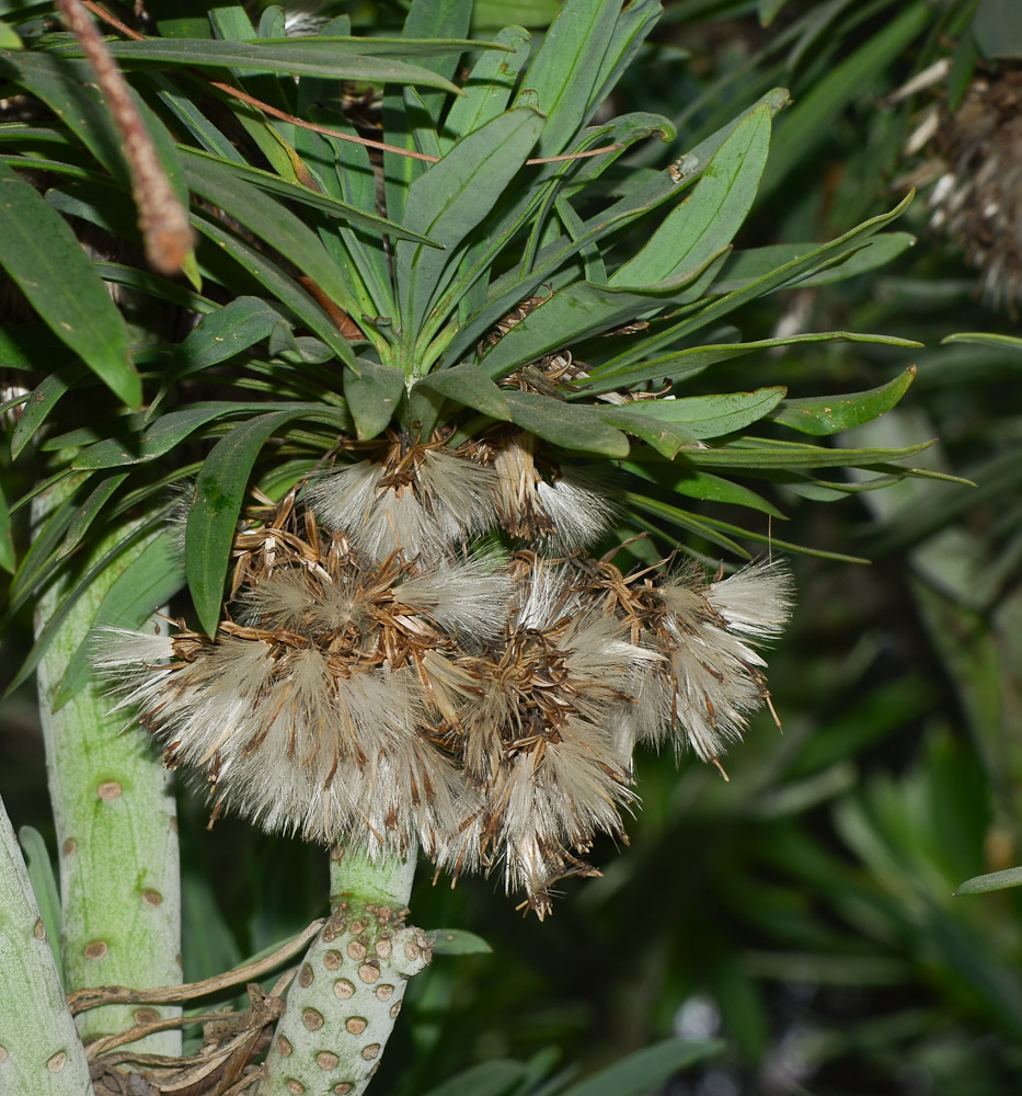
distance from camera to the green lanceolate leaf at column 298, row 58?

around 25.9 centimetres

